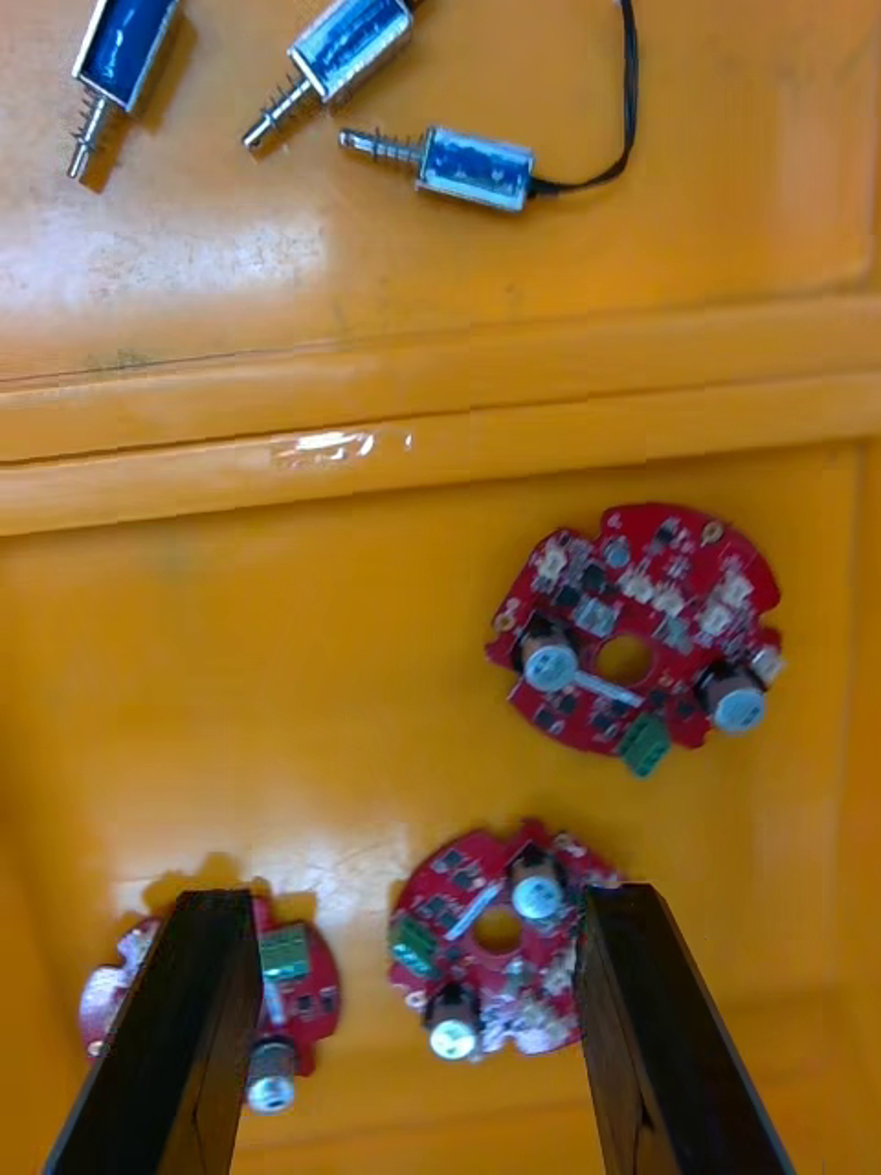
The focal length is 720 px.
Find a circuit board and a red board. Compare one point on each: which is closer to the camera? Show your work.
Circuit board: at (692, 593), depth ≈ 22.6 cm
Red board: at (311, 1010), depth ≈ 27.1 cm
Comparison: 22.6 < 27.1
Closer: circuit board
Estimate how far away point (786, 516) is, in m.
0.233
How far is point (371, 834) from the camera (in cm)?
25.7
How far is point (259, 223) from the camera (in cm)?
20.4
